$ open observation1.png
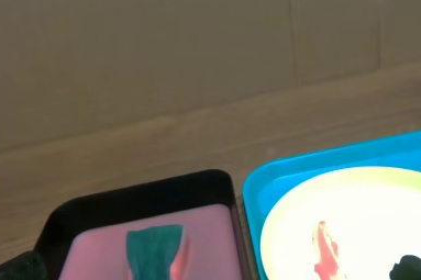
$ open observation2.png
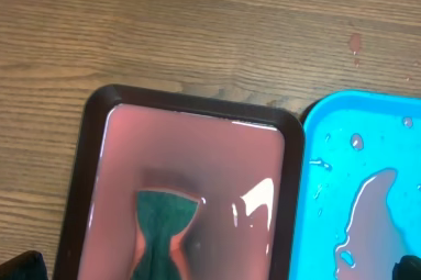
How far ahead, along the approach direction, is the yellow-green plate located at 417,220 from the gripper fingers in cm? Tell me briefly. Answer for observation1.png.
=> 17.5 centimetres.
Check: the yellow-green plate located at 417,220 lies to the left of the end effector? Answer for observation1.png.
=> No.
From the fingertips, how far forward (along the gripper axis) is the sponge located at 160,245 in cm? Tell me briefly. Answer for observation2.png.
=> About 16.1 centimetres along the axis.
